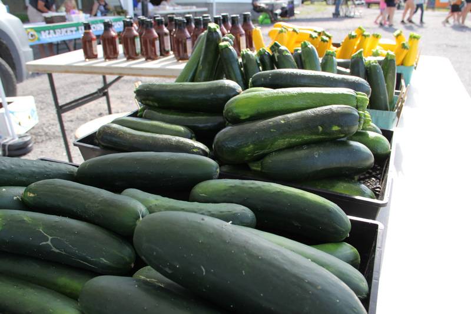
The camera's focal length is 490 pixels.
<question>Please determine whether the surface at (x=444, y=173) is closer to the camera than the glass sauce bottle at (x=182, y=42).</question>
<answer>yes</answer>
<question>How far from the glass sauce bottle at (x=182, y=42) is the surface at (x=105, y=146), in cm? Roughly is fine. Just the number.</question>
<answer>114</answer>
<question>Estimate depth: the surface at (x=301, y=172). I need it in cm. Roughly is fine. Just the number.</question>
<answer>122</answer>
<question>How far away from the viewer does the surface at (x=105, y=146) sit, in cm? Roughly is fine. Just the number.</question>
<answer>139</answer>
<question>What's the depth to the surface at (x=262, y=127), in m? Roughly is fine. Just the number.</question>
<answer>1.25</answer>
